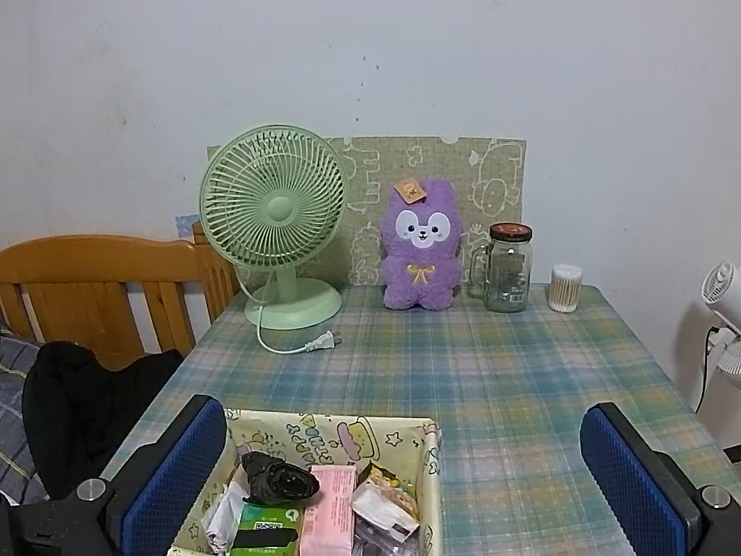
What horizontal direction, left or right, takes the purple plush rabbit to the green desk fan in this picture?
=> left
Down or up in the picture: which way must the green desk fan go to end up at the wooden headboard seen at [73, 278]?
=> down
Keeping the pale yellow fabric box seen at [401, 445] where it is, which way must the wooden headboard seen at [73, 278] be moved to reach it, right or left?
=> right
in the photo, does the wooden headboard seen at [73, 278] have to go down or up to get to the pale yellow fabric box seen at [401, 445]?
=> down
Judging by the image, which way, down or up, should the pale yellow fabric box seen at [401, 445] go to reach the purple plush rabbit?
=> up
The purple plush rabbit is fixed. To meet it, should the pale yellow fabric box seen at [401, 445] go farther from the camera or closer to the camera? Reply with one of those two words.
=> farther
